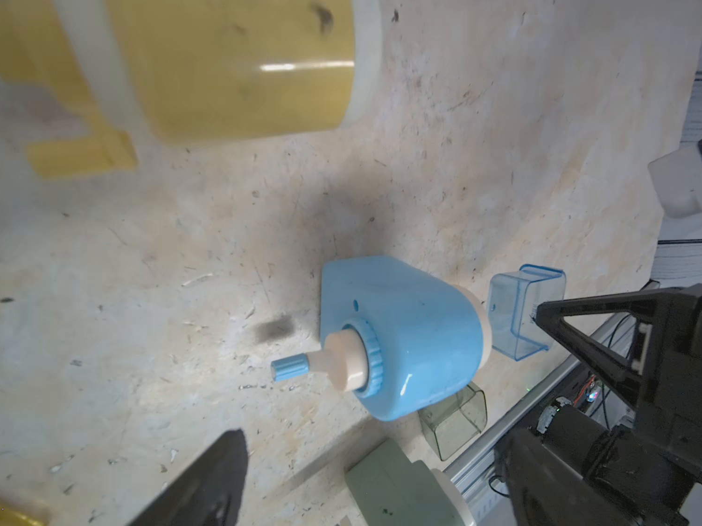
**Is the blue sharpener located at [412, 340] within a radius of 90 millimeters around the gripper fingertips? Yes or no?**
Yes

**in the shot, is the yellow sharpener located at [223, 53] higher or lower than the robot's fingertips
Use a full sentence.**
In the shot, the yellow sharpener located at [223, 53] appears higher than the robot's fingertips.

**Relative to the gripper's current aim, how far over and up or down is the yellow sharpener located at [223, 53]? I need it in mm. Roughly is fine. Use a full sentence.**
The horizontal and vertical correction to target the yellow sharpener located at [223, 53] is 30 millimeters to the left and 94 millimeters up.

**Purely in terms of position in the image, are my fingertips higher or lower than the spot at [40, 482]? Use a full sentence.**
The fingertips are higher in the image.

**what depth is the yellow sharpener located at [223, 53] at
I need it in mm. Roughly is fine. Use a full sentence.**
The scene depth at the yellow sharpener located at [223, 53] is 67 millimeters.

